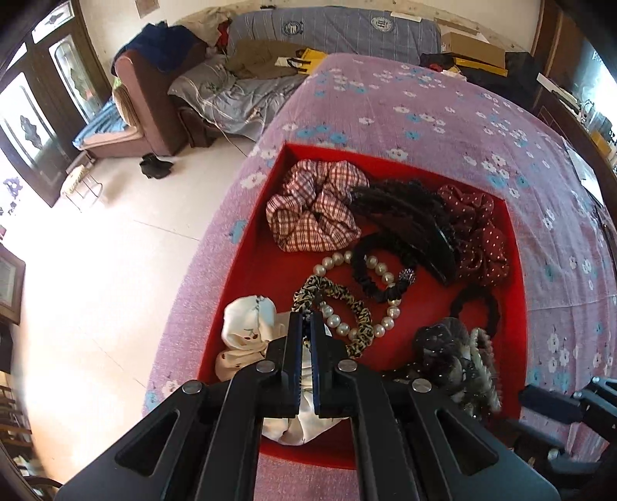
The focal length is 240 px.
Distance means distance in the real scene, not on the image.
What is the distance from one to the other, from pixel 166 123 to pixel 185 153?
0.979ft

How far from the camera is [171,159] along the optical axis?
57.58 inches

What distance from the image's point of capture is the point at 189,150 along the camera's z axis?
1.48 m

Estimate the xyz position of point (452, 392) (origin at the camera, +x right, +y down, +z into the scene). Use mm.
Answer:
(82, 76, 99)

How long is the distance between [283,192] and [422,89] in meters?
0.42

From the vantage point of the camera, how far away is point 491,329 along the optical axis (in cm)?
15.0

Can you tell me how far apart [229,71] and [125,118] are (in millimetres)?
789

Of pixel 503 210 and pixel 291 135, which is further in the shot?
pixel 291 135

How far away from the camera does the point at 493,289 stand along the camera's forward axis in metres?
0.16

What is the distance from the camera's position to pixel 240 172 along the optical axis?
24.3 centimetres

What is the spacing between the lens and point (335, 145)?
0.26m

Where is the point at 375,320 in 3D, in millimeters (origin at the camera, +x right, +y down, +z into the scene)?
(48, 45, 159)

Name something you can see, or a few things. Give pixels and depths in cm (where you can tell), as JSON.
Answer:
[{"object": "leopard-print hair tie", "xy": [339, 291]}, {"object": "white scrunchie", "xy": [247, 328], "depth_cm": 12.5}]

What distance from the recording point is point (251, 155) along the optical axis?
0.26m

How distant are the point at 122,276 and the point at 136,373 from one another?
1.854ft

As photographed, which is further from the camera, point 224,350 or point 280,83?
point 280,83

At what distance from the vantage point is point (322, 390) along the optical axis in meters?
0.07

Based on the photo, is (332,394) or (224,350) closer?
(332,394)
